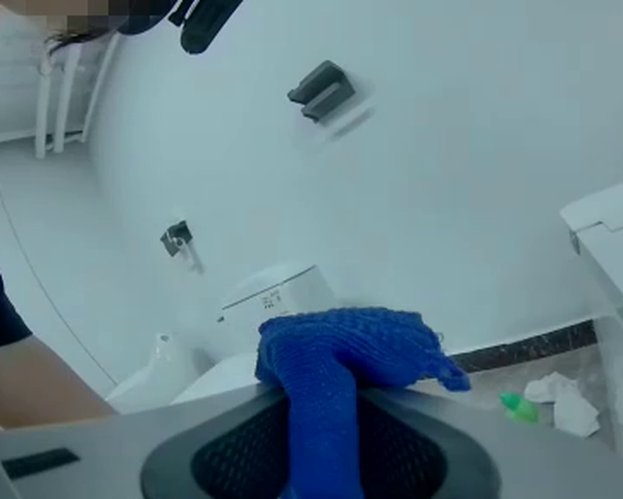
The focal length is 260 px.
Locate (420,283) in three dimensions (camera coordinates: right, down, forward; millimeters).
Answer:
(354, 109, 796)

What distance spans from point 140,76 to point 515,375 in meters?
2.368

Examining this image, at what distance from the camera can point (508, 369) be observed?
677 mm

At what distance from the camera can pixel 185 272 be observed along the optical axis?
1574 mm

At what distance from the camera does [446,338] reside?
0.801 m

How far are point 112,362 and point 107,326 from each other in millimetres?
284

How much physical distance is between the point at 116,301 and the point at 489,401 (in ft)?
8.122

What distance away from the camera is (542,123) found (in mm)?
475

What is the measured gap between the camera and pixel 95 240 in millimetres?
1901

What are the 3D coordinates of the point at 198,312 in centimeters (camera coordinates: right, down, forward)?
(-75.3, 41.4, 164.6)

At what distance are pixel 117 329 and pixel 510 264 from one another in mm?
2489

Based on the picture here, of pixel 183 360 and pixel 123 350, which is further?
pixel 123 350

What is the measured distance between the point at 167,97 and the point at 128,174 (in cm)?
77.1

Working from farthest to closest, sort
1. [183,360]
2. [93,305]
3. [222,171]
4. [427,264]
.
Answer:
[93,305]
[183,360]
[222,171]
[427,264]

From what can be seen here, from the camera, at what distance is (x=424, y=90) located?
0.615m

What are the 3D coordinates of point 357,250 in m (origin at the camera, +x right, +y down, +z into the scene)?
(0.157, 0.002, 0.887)

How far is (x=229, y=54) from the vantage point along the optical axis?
91.9 centimetres

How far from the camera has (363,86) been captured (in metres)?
0.700

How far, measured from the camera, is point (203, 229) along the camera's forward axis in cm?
132.9

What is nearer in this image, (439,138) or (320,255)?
(439,138)

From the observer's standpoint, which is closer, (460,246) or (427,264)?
(460,246)

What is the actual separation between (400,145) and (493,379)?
31.73 inches

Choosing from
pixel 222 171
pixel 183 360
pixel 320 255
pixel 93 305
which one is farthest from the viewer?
pixel 93 305
